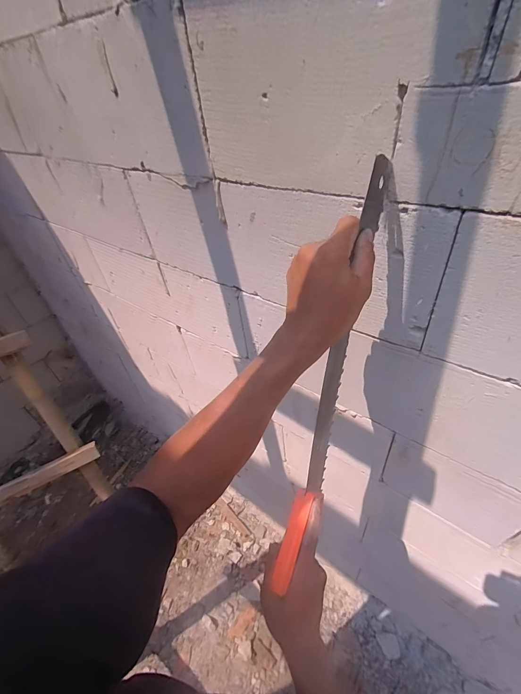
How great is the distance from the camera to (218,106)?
41.3 centimetres

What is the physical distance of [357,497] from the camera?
0.847m

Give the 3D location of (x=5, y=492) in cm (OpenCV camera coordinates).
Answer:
(-88.5, 50.8, 111.9)

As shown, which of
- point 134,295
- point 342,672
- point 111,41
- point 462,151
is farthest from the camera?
point 342,672

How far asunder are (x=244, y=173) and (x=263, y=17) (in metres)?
0.157

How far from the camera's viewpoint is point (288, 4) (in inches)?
12.00

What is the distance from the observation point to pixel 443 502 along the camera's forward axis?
614mm

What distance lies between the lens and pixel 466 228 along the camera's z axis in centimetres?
32.8

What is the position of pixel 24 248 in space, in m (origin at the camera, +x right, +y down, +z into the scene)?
(-0.917, -0.383, 1.253)

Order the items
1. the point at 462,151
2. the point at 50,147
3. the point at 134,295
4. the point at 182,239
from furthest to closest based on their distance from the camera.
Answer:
the point at 134,295 > the point at 50,147 > the point at 182,239 > the point at 462,151

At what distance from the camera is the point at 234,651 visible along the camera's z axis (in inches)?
44.18

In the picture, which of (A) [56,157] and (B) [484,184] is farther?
(A) [56,157]

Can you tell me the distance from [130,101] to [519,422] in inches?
28.33

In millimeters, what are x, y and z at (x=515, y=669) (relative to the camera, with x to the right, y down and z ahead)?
(739, 936, 933)

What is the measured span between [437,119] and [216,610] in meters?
1.552

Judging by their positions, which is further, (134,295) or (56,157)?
(134,295)

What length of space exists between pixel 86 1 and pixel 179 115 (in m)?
0.191

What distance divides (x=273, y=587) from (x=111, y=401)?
176.9 cm

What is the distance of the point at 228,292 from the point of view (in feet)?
2.112

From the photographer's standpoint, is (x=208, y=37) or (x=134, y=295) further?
(x=134, y=295)

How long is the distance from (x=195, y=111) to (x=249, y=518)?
1.492 meters

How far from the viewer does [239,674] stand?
42.27 inches

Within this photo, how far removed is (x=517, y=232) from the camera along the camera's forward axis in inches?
11.97
